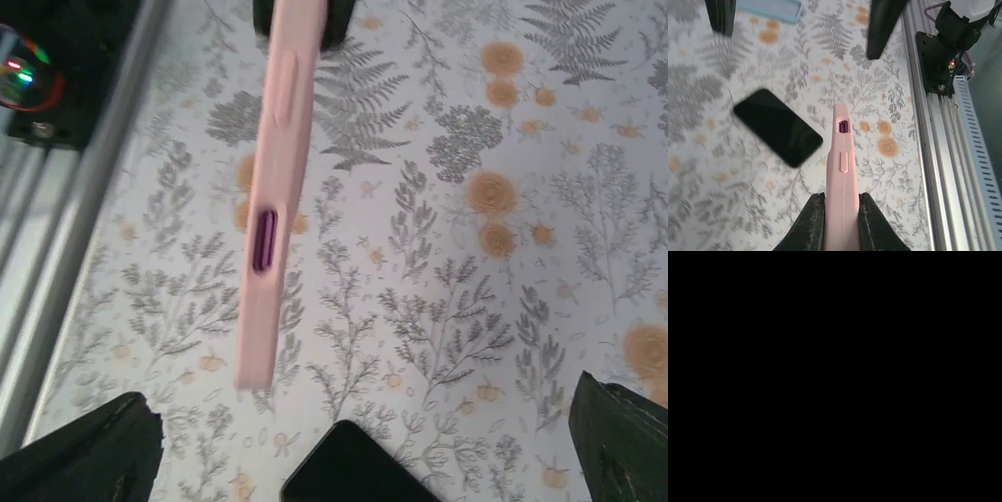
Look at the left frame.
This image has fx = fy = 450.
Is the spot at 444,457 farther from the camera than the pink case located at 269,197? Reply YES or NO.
YES

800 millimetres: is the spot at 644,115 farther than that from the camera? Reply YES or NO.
NO

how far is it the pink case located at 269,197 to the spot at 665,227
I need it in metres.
0.366 metres

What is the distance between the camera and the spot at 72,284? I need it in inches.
14.4 inches

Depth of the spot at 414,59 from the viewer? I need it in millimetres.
419 millimetres

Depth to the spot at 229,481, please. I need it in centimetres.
30.6 centimetres

